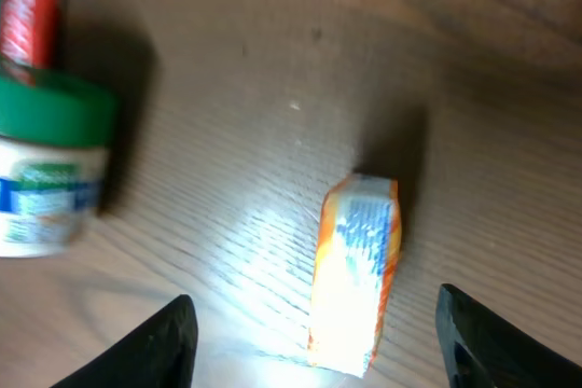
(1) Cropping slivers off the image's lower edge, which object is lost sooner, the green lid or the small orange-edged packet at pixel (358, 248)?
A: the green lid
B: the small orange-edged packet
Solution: B
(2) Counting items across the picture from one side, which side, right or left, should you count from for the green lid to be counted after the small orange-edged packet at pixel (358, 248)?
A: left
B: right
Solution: B
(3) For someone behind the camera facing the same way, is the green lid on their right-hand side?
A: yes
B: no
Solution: B
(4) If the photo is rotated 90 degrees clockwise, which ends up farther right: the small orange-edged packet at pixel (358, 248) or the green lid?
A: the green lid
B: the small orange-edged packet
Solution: A
